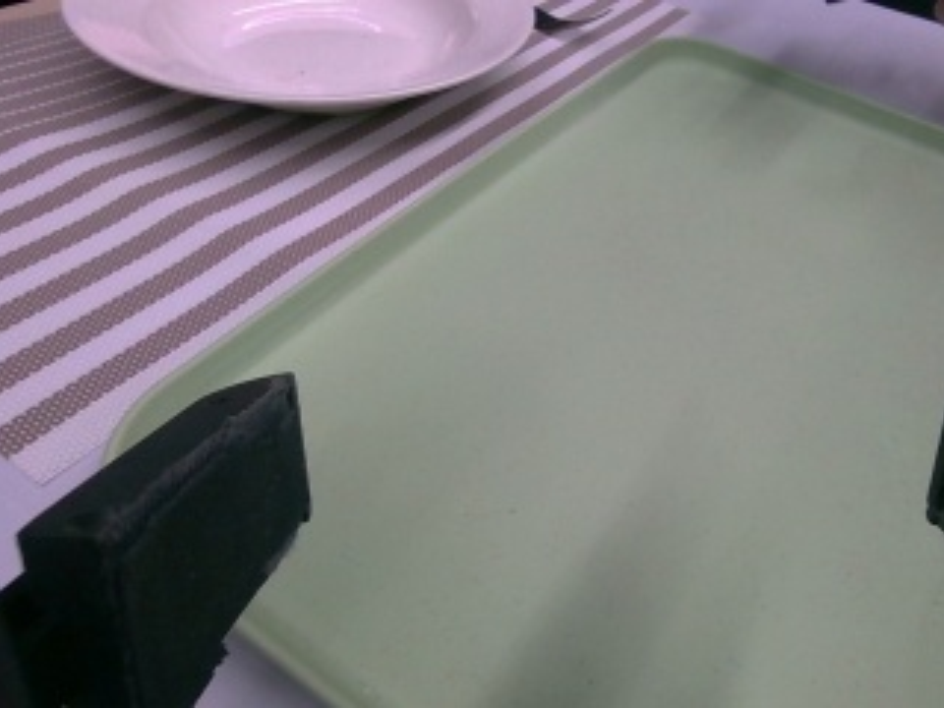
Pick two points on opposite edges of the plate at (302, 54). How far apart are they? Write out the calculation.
Physical size ≈ 16.3 cm
Edges: (98, 56), (511, 56)
Size in the image = 511 - 98 = 413 px
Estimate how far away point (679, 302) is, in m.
0.244
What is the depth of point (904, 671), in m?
0.163
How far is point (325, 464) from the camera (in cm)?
18.1
